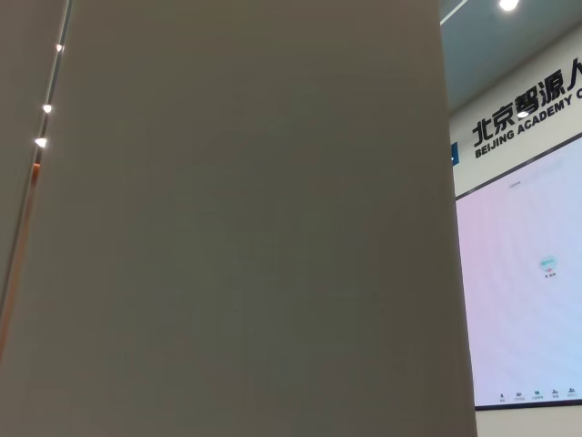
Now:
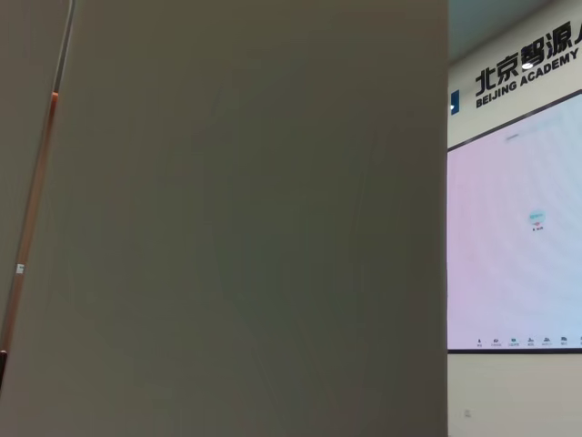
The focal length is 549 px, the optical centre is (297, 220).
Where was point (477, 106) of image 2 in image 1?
[477, 156]
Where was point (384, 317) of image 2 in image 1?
[405, 413]
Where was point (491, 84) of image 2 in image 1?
[488, 134]
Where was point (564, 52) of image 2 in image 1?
[558, 99]
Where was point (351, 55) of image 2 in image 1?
[348, 127]
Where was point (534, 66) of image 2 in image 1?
[529, 115]
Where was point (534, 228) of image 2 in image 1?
[546, 275]
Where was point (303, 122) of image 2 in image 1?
[301, 201]
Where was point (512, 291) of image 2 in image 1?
[531, 342]
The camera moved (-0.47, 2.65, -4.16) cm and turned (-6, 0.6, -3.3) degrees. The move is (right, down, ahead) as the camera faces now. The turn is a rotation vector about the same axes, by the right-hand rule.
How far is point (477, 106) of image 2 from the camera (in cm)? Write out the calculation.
Same point in image 1: (477, 156)
Lens distortion: small
Corrected for the turn = (477, 156) rotated by (6, -0.6, 3.3) degrees = (479, 108)
Disparity in x = 479 - 477 = 2 px, too small to triangulate
Depth: about 569.1 cm
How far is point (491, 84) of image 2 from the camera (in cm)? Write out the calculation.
Same point in image 1: (488, 134)
Lens distortion: small
Corrected for the turn = (488, 134) rotated by (6, -0.6, 3.3) degrees = (492, 86)
Disparity in y = 86 - 84 = 2 px, too small to triangulate
Depth: about 559.7 cm
